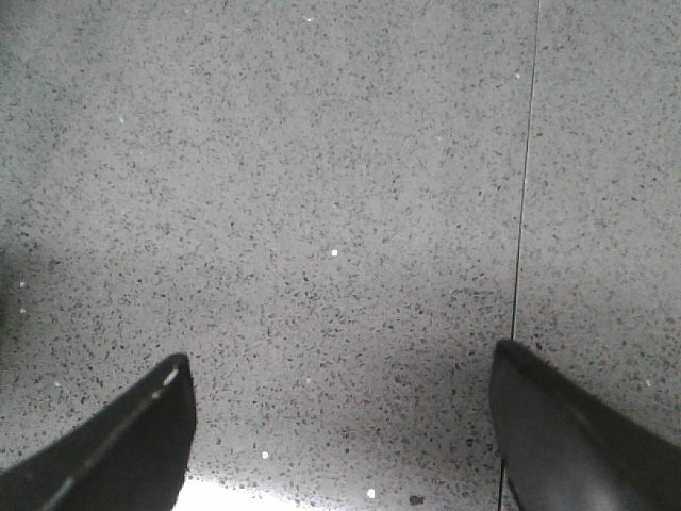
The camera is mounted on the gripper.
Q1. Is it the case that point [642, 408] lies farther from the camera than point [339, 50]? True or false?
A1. false

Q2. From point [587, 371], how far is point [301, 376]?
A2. roughly 15.1 centimetres

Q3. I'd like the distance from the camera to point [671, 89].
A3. roughly 32.2 centimetres

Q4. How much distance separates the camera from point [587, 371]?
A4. roughly 27.4 centimetres

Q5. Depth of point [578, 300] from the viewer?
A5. roughly 28.7 centimetres

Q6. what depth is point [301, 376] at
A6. roughly 29.3 centimetres

